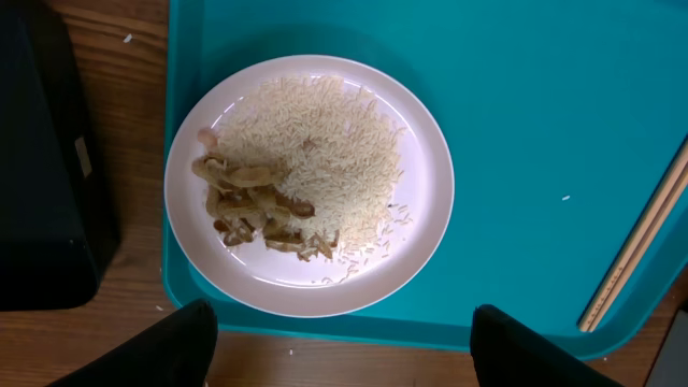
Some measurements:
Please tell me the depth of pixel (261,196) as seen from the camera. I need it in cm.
21.6
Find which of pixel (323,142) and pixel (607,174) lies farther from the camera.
pixel (607,174)
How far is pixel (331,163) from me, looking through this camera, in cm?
22.3
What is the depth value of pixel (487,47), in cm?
21.8
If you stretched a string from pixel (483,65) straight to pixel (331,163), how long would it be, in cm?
11.5
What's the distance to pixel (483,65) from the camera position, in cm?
22.2
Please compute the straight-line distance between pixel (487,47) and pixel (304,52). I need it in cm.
11.4
